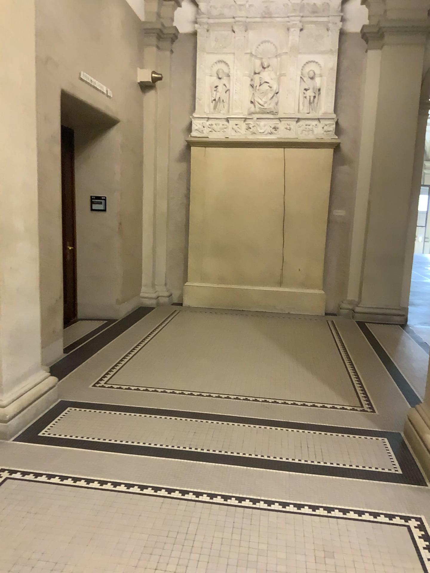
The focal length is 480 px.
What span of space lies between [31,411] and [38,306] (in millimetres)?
869

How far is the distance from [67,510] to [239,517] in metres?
0.90

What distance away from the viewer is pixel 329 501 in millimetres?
2615

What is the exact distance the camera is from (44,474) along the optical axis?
281cm

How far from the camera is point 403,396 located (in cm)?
420

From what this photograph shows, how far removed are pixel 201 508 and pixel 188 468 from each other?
16.8 inches

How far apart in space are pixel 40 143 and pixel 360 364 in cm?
378

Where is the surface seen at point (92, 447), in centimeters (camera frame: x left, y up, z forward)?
(80, -110, 313)

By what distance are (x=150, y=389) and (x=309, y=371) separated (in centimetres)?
161

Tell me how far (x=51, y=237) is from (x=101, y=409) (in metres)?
1.77

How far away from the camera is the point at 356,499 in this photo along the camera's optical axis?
265cm

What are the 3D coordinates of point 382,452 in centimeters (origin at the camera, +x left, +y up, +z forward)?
(-114, -116, 321)

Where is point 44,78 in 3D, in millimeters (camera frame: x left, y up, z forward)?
(1357, 1619, 3826)

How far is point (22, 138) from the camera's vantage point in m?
3.23

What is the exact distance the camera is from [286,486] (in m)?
2.77

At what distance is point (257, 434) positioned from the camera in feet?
11.2

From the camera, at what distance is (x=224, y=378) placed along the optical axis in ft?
14.9

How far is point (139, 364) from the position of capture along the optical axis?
4.78 metres
